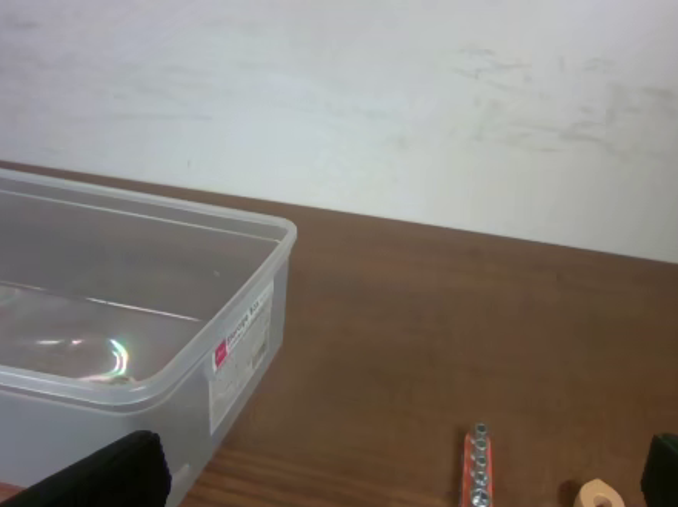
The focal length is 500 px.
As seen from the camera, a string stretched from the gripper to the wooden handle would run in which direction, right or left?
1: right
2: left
1
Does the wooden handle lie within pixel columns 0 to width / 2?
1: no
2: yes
1
